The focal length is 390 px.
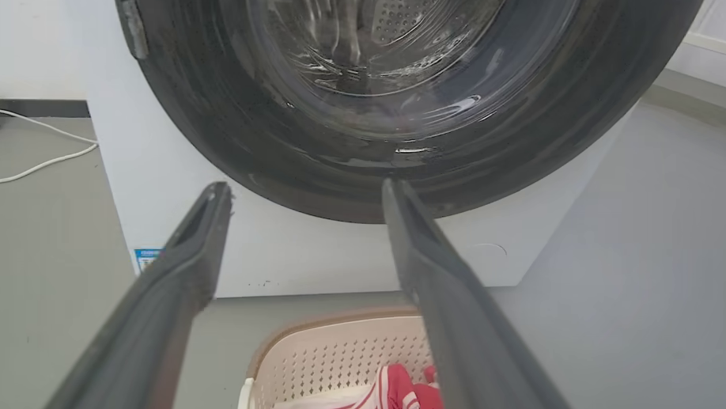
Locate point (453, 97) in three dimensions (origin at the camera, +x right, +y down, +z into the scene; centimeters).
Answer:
(10.2, -12.1, 44.2)

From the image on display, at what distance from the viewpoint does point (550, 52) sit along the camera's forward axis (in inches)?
15.40

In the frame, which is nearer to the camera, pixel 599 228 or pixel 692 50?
pixel 599 228

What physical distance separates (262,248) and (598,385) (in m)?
0.53

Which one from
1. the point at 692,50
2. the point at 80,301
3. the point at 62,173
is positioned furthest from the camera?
the point at 692,50

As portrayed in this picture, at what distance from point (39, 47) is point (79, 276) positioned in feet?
1.98

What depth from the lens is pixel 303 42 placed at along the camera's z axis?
387 millimetres

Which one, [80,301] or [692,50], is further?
[692,50]

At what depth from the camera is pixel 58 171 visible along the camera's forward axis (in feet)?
2.52

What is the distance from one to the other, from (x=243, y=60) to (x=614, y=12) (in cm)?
33.9

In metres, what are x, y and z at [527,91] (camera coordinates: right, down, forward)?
(0.170, -0.118, 0.414)

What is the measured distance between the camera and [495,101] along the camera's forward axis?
0.43 metres

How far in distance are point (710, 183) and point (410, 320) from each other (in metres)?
1.07

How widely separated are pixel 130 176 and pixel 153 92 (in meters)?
0.13

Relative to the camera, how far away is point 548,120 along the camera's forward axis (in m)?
0.42

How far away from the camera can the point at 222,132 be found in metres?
0.36

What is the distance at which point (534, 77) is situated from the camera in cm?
40.7

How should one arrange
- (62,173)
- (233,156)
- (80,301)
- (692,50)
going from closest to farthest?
1. (233,156)
2. (80,301)
3. (62,173)
4. (692,50)

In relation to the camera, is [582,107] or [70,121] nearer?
[582,107]

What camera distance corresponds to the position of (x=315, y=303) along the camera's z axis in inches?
25.05

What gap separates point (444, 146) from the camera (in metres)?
0.44

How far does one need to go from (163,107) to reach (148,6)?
88mm

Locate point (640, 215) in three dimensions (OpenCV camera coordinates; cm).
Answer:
(63.1, 2.3, 95.1)
